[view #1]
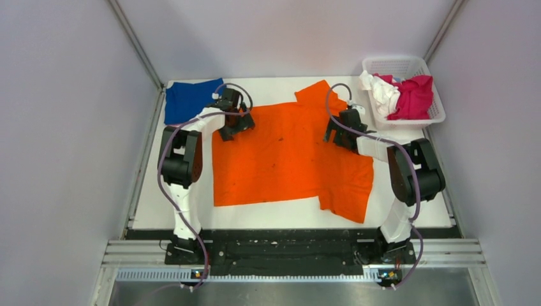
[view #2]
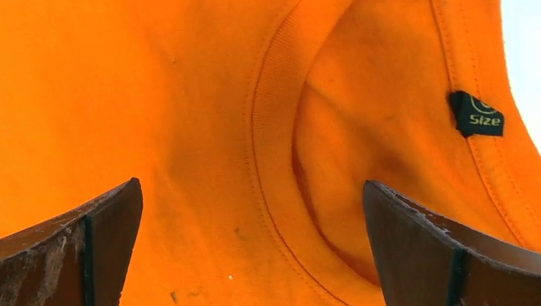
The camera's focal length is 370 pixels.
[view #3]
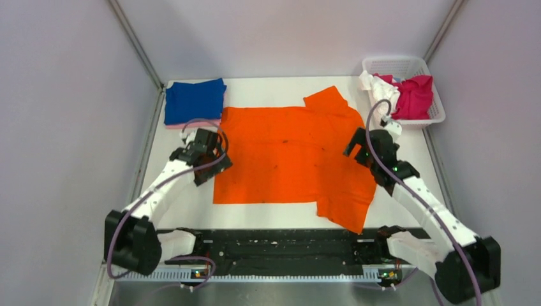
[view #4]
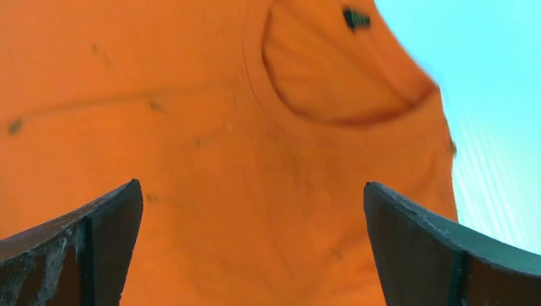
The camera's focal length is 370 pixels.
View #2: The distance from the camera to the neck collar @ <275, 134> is 155 mm.
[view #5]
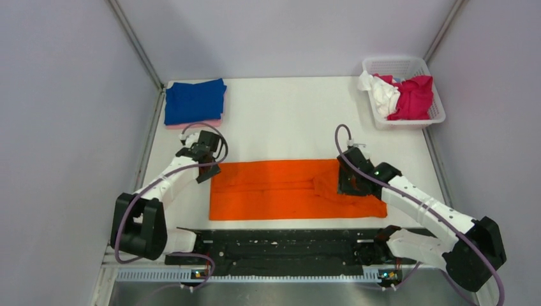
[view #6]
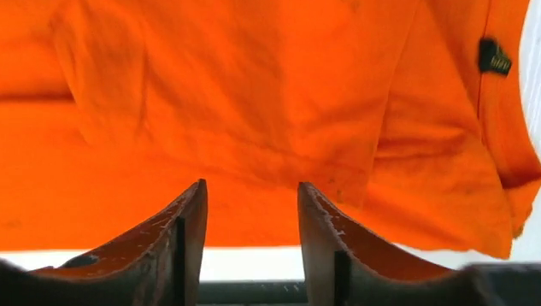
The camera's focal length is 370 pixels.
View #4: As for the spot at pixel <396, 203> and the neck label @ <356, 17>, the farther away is the neck label @ <356, 17>.
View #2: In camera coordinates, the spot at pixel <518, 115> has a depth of 140 mm.
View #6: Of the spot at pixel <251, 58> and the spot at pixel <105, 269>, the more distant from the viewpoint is the spot at pixel <251, 58>.
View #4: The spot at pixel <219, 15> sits 294 mm from the camera.
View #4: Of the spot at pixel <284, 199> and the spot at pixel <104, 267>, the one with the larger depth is the spot at pixel <284, 199>.
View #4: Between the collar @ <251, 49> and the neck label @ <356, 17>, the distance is 82 mm.
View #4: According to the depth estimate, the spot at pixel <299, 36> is 277 mm from the camera.
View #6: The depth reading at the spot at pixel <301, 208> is 126 mm.
